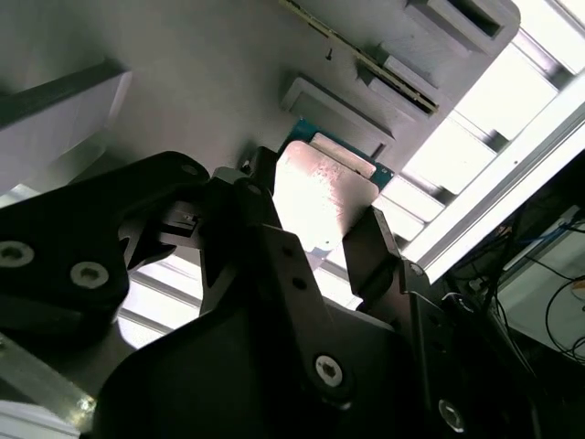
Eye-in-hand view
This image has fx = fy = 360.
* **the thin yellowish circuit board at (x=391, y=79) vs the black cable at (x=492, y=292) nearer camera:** The thin yellowish circuit board.
